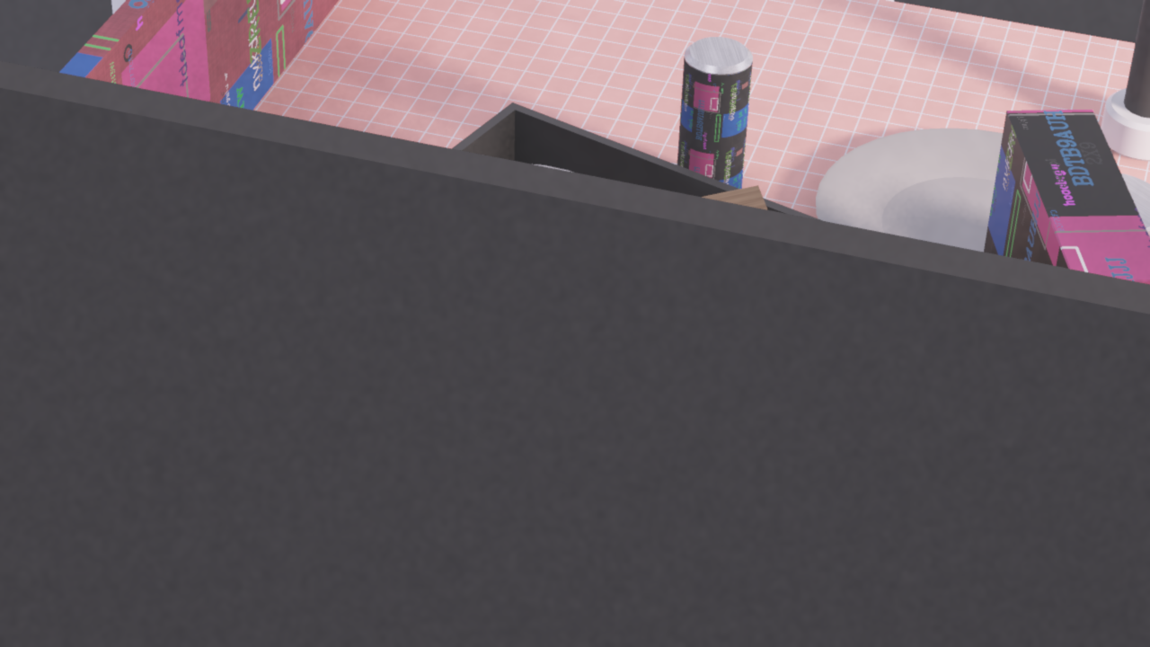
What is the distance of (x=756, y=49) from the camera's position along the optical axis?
2.12 meters

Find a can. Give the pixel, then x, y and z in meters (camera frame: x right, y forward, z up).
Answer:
[715,109], at (0.108, 1.860, 0.165)

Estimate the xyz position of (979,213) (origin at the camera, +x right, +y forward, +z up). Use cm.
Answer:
(32.2, 192.5, 8.8)

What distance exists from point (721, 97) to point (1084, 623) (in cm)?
87.6

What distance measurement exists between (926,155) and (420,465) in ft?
3.17

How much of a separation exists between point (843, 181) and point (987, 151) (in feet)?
0.44

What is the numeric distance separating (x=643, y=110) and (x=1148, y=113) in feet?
1.37

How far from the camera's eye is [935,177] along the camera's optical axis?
1963 millimetres

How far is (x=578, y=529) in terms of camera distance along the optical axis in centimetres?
109.4

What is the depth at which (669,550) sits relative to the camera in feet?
3.56

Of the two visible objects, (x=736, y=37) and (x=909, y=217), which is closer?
(x=909, y=217)

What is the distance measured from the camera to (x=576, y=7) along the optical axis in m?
2.17

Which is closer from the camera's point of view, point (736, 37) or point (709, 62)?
point (709, 62)

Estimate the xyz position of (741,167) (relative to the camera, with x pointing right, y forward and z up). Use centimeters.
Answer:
(13.2, 191.0, 12.3)

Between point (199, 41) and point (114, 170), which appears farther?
point (199, 41)

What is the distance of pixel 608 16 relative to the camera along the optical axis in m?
2.16

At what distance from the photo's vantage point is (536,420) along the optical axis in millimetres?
1063

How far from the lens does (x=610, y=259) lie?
1.00 meters
